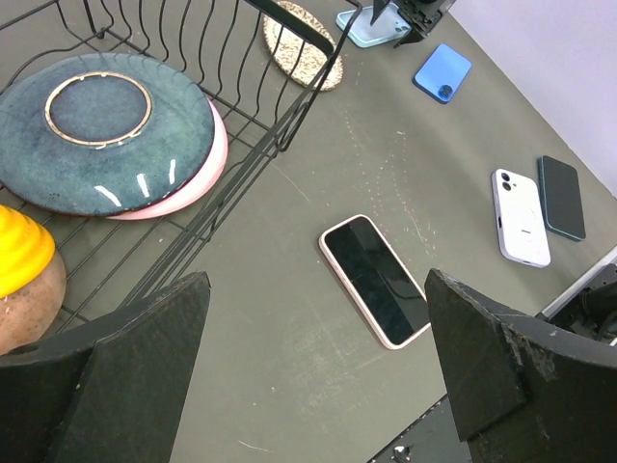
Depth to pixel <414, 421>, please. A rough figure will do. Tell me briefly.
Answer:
About 38 centimetres from the camera.
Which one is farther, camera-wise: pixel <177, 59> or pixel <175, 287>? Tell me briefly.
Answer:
Pixel <177, 59>.
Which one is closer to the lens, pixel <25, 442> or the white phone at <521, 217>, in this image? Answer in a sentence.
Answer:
Pixel <25, 442> sits closer.
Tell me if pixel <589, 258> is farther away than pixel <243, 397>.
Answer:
yep
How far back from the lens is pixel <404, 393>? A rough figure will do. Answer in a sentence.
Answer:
It's roughly 39 centimetres from the lens.
